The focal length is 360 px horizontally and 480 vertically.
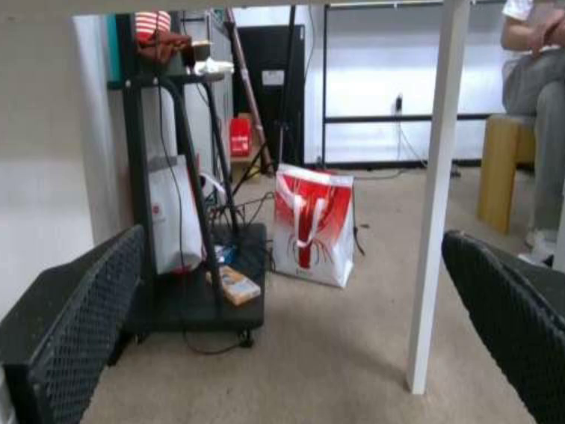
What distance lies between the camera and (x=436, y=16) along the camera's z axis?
2.765 metres

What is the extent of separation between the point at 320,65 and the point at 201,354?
2.166 meters

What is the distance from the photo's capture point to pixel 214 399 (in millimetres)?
868

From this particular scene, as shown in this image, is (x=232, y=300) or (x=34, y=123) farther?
(x=232, y=300)

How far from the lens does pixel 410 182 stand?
2.653 metres

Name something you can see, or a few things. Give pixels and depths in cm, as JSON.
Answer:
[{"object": "black cart", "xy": [200, 303], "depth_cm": 108.3}]

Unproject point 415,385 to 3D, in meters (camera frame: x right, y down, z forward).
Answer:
(0.314, 0.309, 0.874)

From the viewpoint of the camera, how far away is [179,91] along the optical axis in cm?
97.1

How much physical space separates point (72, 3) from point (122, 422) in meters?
0.672

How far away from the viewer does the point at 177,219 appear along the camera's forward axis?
111.5 cm

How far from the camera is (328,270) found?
1.337m

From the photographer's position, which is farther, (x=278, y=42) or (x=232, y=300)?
(x=278, y=42)

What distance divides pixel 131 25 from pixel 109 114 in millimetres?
192

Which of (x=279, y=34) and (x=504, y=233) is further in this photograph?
(x=279, y=34)

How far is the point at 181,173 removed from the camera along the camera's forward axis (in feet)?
3.671

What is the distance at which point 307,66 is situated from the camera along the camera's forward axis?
279.3 cm

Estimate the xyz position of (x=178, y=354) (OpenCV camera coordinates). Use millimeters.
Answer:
(-293, 304, 1009)

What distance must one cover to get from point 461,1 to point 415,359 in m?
0.571
